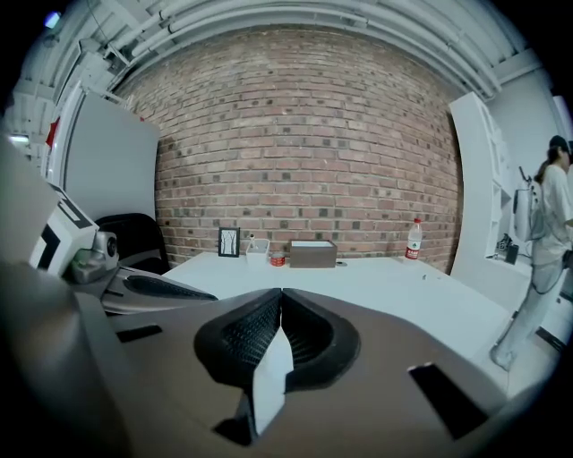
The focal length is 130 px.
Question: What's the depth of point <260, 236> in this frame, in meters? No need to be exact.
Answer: Maybe 0.67 meters.

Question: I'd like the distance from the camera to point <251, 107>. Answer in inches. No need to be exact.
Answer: Somewhere near 22 inches.

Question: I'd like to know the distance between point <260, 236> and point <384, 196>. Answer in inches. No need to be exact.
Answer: approx 27 inches

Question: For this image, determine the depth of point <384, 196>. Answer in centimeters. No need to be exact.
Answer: That's 61 centimeters.

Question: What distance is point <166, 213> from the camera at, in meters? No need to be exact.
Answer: Its depth is about 0.67 meters.

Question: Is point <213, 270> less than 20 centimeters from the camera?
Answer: no

